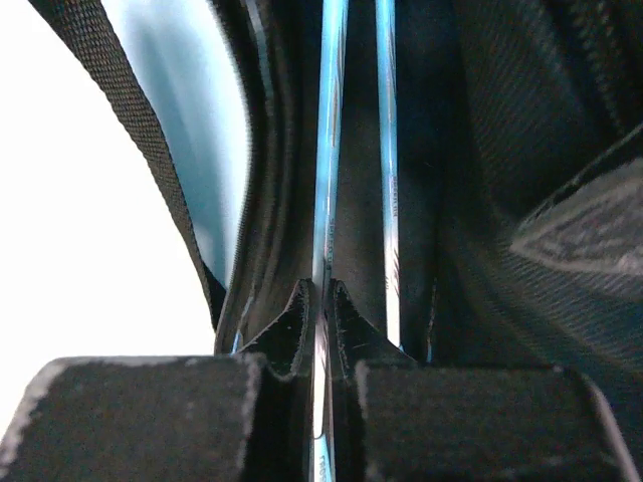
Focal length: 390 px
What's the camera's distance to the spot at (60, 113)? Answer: 5.9in
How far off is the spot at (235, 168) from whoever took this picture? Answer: 7.6in
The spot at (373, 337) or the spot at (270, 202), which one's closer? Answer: the spot at (373, 337)
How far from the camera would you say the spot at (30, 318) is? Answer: 6.5in
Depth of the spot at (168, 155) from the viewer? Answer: 6.3in
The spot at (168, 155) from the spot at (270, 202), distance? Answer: 1.9in
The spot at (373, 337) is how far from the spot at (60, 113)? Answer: 5.8in
